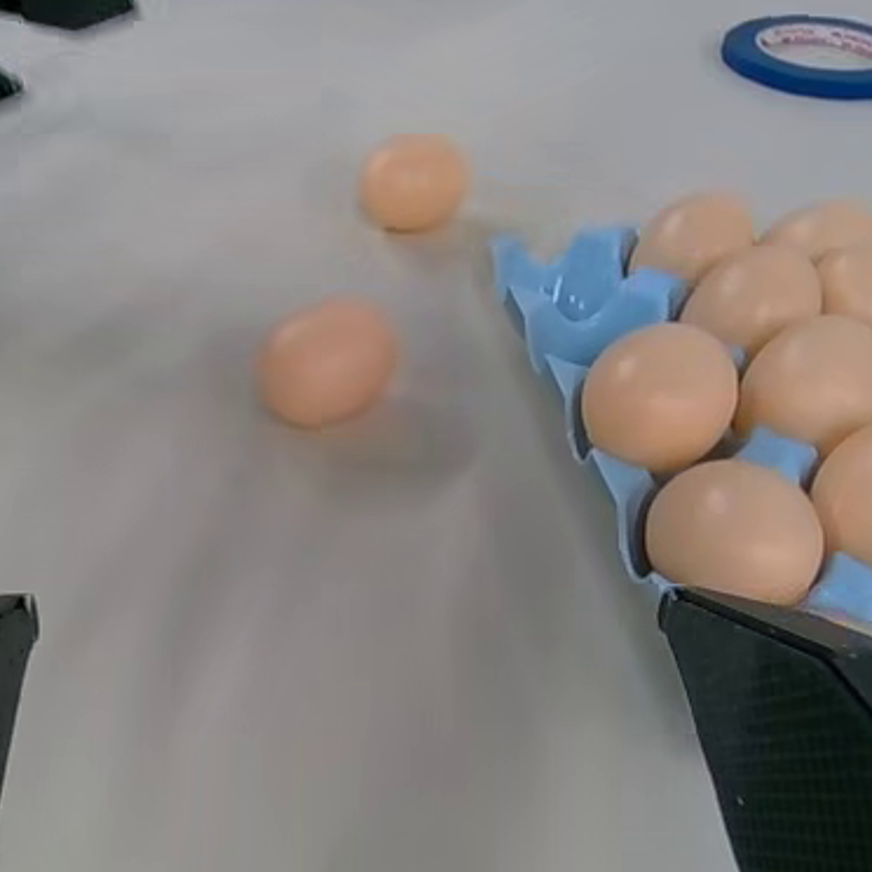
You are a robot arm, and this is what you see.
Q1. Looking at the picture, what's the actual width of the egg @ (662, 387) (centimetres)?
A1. Around 3.9 centimetres

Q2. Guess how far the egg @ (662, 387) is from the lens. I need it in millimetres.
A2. Around 245 millimetres

